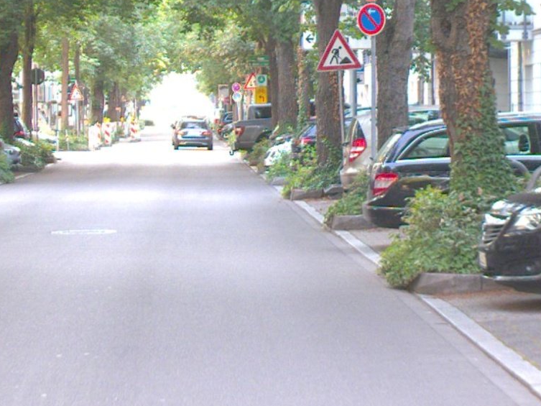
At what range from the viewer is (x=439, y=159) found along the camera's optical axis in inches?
1071

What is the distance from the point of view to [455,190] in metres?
21.8

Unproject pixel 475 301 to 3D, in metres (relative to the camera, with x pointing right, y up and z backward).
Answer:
(1.63, -0.78, -19.72)

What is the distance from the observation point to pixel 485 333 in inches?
676

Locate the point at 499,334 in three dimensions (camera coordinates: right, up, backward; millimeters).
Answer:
(1573, -898, -16993)

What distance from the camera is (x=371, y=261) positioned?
25265mm

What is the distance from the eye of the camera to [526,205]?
18.6 meters

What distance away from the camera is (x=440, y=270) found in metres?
20.8

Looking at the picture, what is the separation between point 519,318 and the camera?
18165 mm

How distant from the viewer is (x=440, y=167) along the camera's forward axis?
2718cm

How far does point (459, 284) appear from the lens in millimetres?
20532
